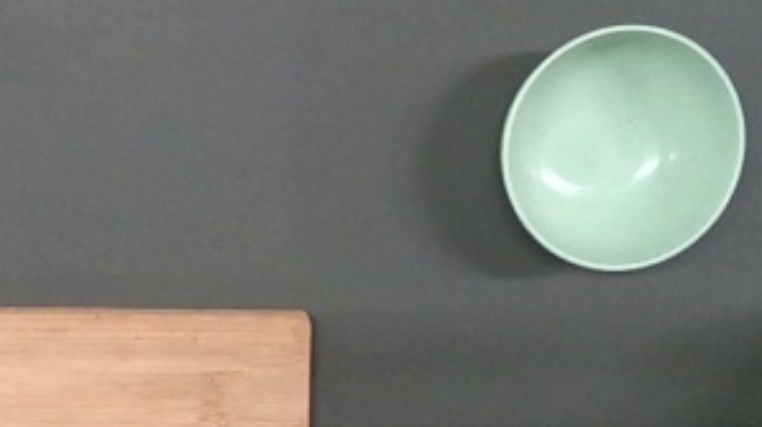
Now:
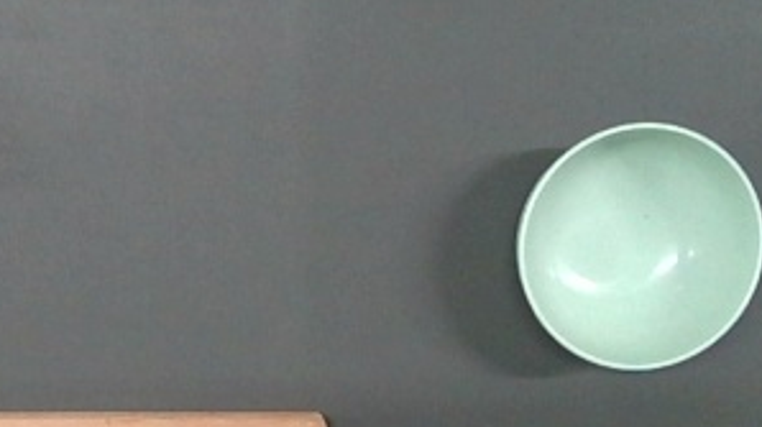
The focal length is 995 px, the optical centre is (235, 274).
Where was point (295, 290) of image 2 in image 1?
[282, 189]
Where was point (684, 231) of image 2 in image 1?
[665, 135]
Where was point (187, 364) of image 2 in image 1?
[175, 261]
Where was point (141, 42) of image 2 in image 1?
out of view
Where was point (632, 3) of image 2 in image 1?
out of view
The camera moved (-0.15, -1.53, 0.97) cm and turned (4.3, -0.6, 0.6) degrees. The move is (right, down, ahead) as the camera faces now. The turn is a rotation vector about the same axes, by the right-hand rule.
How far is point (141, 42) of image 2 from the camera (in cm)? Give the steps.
In image 1: out of view, so can't triangulate
Estimated depth ~ 57.2 cm
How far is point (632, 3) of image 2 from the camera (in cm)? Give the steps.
In image 1: out of view, so can't triangulate
Estimated depth ~ 57.4 cm
